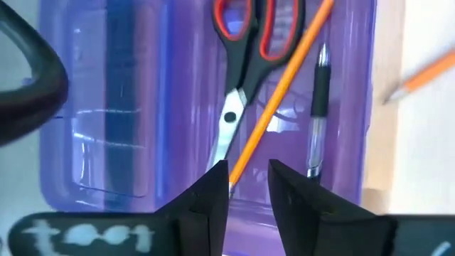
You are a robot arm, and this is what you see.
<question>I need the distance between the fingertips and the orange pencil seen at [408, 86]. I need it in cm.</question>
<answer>12.5</answer>
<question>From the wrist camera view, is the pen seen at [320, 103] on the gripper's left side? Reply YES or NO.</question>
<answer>NO</answer>
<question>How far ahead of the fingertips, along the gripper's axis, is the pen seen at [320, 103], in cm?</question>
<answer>6.5</answer>
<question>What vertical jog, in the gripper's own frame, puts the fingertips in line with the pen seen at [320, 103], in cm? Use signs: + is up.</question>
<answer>1.7</answer>
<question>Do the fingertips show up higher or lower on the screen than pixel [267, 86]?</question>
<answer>lower</answer>
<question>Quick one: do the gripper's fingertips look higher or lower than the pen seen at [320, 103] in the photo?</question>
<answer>lower</answer>
